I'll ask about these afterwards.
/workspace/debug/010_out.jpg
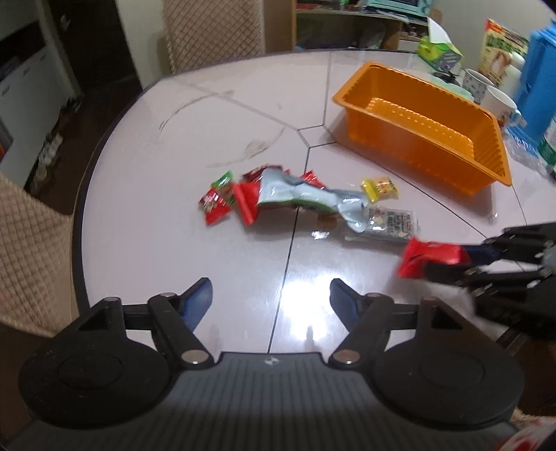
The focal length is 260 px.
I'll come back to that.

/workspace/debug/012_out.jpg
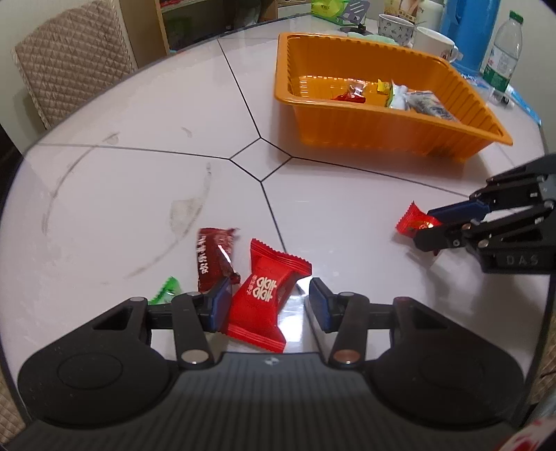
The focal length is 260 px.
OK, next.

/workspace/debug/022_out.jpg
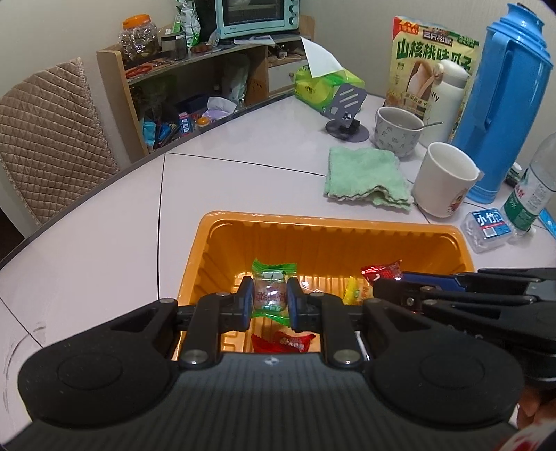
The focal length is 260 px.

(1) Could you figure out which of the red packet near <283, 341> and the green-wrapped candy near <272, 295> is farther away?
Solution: the red packet
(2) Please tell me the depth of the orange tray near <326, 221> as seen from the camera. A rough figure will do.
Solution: 235mm
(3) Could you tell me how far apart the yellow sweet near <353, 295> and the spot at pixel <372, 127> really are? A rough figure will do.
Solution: 382mm
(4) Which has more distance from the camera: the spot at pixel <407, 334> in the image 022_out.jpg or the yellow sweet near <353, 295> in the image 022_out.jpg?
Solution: the yellow sweet near <353, 295> in the image 022_out.jpg
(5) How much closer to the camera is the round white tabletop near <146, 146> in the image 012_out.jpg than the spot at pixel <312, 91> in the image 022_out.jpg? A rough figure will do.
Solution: 235mm
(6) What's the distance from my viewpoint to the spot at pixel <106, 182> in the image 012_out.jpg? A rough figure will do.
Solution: 242mm
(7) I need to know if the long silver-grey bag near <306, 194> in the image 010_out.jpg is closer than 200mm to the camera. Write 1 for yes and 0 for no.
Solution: 0
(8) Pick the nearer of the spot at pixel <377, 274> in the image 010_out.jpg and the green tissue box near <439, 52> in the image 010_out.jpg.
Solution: the spot at pixel <377, 274> in the image 010_out.jpg
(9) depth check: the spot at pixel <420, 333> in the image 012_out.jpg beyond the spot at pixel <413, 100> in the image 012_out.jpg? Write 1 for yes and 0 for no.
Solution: 0
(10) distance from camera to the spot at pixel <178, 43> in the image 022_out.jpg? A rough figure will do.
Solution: 714mm
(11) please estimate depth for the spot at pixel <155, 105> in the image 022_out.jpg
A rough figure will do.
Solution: 1028mm
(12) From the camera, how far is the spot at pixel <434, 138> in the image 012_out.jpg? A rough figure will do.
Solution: 223mm
